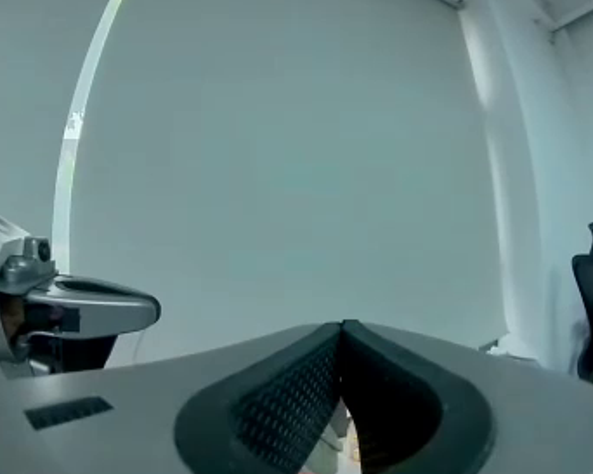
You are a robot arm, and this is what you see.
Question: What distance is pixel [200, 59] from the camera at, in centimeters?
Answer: It's roughly 74.7 cm from the lens.

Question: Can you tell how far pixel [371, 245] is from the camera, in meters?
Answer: Roughly 0.899 m.

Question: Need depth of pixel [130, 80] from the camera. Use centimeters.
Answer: Close to 69.8 cm.

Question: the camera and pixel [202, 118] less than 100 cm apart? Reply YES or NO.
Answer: YES

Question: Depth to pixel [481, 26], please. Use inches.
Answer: It's 38.1 in away.

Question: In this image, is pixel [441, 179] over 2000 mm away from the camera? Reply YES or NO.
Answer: NO

